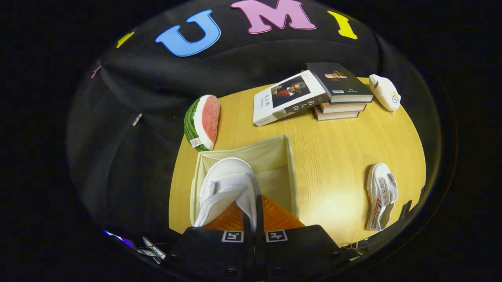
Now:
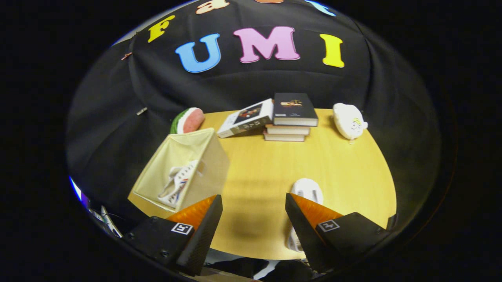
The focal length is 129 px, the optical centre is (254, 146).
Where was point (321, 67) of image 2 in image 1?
[338, 37]
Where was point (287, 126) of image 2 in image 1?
[344, 103]
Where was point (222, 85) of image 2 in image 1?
[231, 61]
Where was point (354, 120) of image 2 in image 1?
[394, 94]
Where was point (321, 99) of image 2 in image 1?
[343, 66]
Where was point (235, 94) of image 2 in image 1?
[250, 70]
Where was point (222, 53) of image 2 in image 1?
[221, 27]
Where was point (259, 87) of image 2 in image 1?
[276, 57]
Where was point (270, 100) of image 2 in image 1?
[308, 72]
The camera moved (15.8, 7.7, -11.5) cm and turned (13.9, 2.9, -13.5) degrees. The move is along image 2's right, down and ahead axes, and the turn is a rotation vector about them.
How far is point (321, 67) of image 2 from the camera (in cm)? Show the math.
Match in image 1: (338, 37)
Lens distortion: too large to triangulate
Depth by eye: about 55.0 cm
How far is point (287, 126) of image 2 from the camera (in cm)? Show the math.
Match in image 1: (344, 103)
Lens distortion: too large to triangulate
Depth by eye: about 44.8 cm
